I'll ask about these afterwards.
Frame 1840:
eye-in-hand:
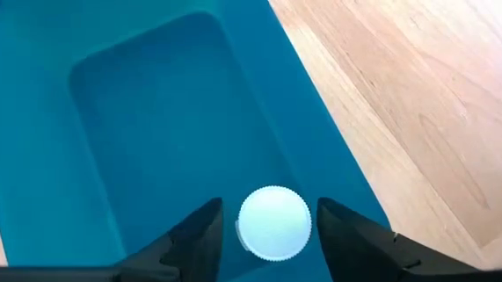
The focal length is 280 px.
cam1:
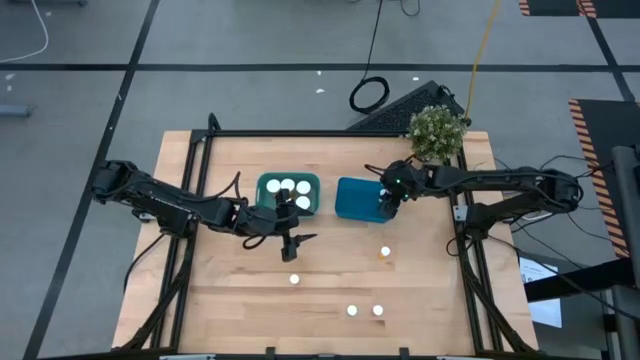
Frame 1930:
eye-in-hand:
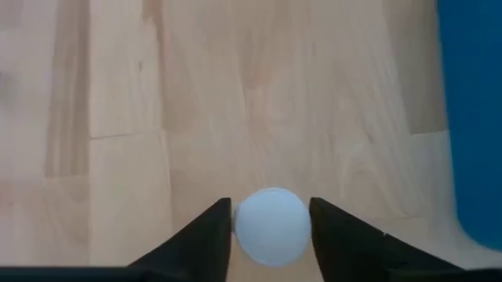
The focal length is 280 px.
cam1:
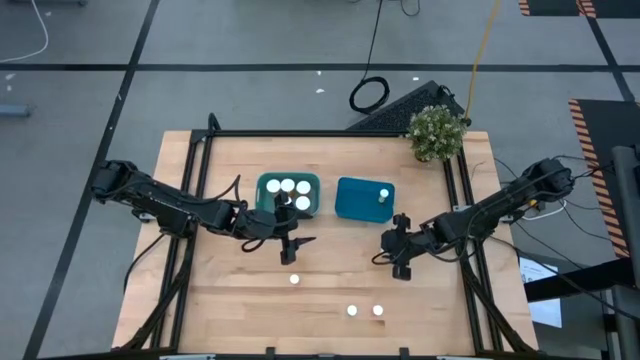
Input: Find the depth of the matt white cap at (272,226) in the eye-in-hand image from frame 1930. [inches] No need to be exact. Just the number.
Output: 4
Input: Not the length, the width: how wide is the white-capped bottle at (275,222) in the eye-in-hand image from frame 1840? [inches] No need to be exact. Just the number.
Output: 1
